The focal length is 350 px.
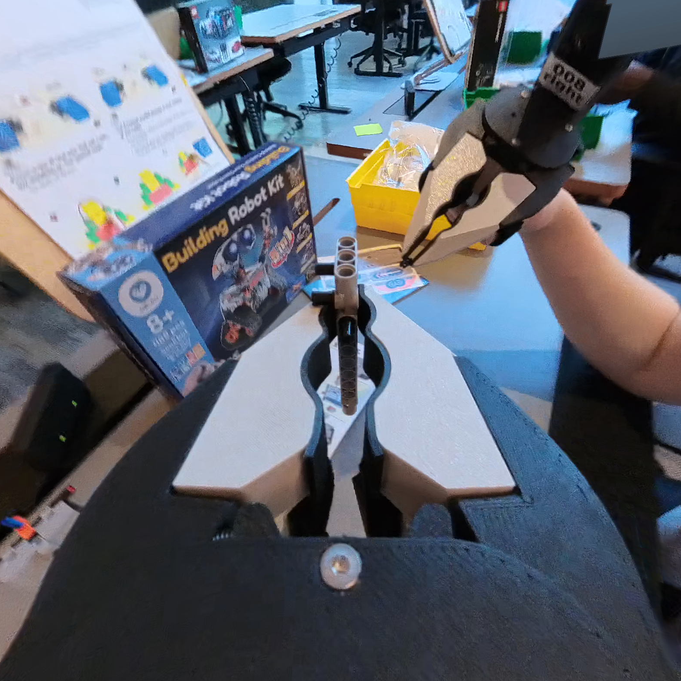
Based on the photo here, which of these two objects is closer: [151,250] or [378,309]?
[378,309]

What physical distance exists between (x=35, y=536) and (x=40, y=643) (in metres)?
0.34

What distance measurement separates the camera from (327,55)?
4.25 m

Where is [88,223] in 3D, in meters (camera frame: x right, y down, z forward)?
(-0.279, -0.131, 0.391)

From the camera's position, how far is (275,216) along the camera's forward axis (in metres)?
0.47

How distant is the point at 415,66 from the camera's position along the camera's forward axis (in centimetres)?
399.2

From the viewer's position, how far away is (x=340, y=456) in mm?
422

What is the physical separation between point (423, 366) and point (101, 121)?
0.50m

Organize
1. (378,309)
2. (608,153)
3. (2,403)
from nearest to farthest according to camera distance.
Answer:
1. (378,309)
2. (608,153)
3. (2,403)

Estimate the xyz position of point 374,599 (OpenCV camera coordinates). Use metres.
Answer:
(0.005, 0.035, 0.049)

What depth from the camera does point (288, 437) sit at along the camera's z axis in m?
0.07

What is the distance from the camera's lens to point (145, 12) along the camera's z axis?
1431 millimetres

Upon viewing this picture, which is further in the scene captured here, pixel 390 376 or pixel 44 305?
pixel 44 305

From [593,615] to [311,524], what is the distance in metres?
0.37

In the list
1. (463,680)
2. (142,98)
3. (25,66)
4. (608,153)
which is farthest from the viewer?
(608,153)

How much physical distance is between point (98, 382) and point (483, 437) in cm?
59.8

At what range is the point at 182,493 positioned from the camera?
0.07 meters

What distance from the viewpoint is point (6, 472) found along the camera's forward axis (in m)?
0.45

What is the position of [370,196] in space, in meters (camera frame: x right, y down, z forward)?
(0.059, -0.276, 0.652)

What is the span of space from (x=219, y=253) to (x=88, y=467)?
30.8 cm

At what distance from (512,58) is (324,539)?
185.6cm

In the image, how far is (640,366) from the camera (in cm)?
37.8

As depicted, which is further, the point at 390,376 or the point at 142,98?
the point at 142,98
